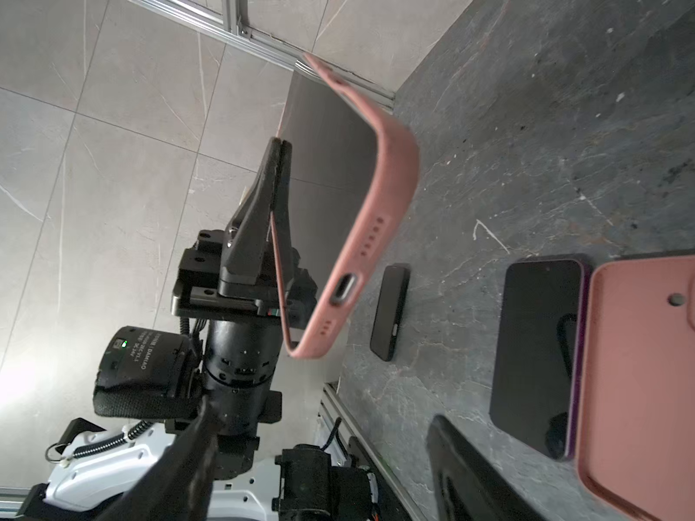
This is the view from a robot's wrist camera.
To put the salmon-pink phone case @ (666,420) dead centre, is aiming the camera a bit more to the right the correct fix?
yes
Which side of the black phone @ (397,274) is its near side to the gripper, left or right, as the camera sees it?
left
